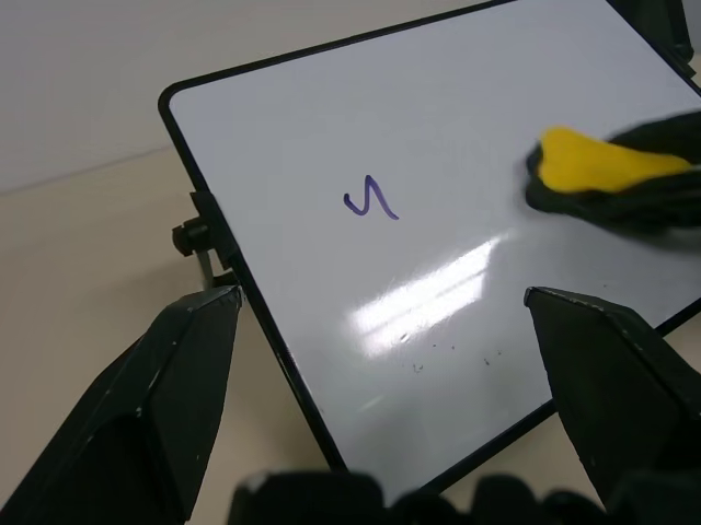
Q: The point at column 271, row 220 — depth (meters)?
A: approximately 0.178 m
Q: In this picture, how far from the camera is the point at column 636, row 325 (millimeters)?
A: approximately 74 mm
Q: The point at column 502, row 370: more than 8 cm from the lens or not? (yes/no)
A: yes
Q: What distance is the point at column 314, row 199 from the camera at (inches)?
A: approximately 7.2 in
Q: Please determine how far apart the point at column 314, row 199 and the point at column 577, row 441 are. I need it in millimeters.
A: approximately 132 mm
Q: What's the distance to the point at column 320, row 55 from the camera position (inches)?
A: approximately 8.5 in
